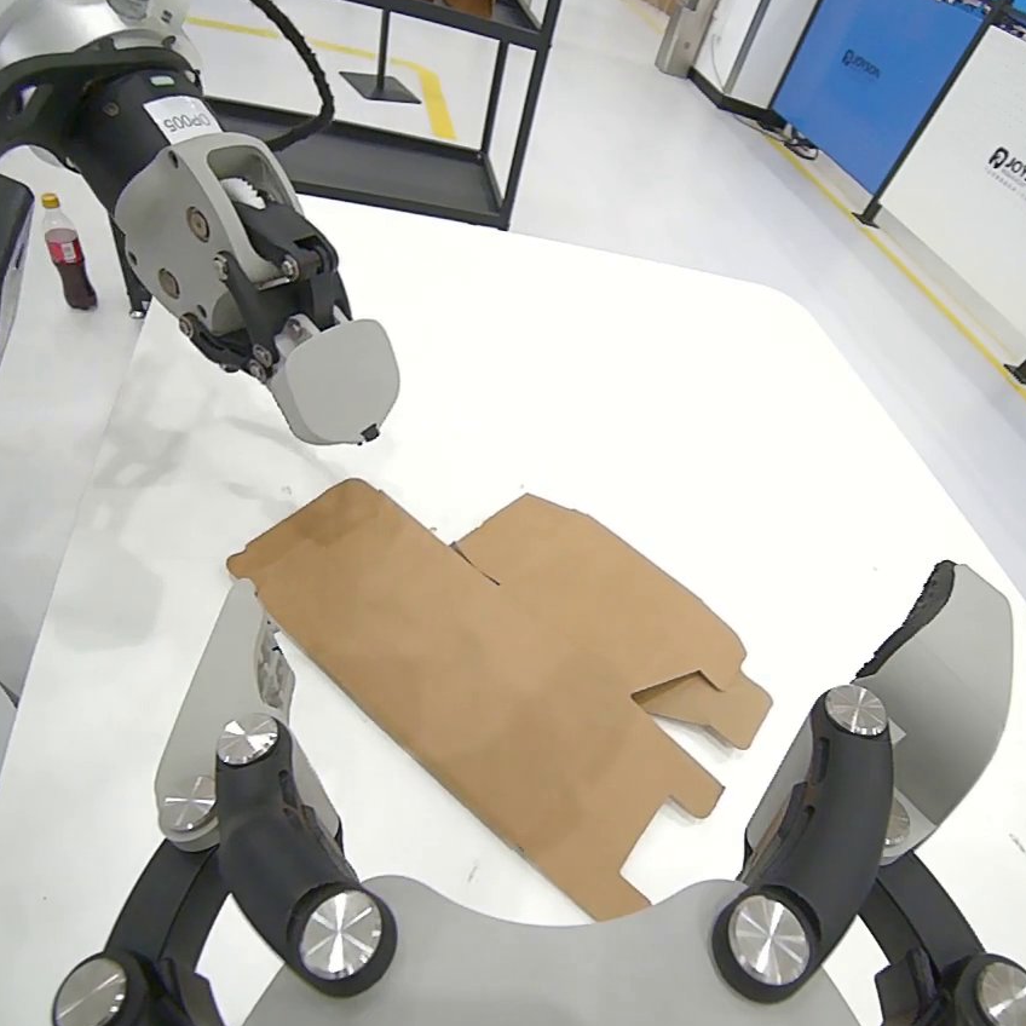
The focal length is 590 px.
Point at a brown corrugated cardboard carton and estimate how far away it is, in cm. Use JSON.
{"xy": [500, 656], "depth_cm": 27.7}
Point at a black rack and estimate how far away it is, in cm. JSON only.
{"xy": [350, 163], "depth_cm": 129.4}
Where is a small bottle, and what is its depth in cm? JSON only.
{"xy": [59, 230], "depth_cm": 113.7}
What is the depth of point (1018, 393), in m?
2.368
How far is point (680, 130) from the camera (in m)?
3.154
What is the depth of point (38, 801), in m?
0.200
